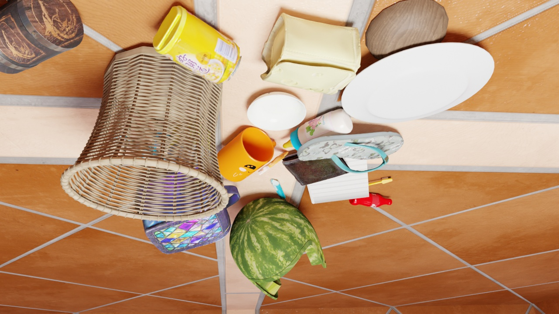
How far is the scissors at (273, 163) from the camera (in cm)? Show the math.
Edge pixels: (258, 173), (289, 151)
Real size across the view ≈ 7.7 cm
Size in pixels = √((289 − 258)² + (173 − 151)²) = 38 px
Focal length ≈ 400 px
Depth = focal length × real size ÷ size in pixels = 400 × 7.7 ÷ 38 = 81.1 cm
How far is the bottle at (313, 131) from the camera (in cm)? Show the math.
Edge pixels: (282, 145), (352, 123)
Real size across the view ≈ 13.9 cm
Size in pixels = √((352 − 282)² + (145 − 123)²) = 73 px
Depth = focal length × real size ÷ size in pixels = 400 × 13.9 ÷ 73 = 76.2 cm
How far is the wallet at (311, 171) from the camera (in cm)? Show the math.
Edge pixels: (282, 162), (346, 173)
Real size across the view ≈ 14.1 cm
Size in pixels = √((346 − 282)² + (173 − 162)²) = 65 px
Depth = focal length × real size ÷ size in pixels = 400 × 14.1 ÷ 65 = 86.8 cm
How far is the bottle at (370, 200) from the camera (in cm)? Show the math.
Edge pixels: (349, 199), (391, 204)
Real size across the view ≈ 11.3 cm
Size in pixels = √((391 − 349)² + (204 − 199)²) = 42 px
Depth = focal length × real size ÷ size in pixels = 400 × 11.3 ÷ 42 = 107.6 cm
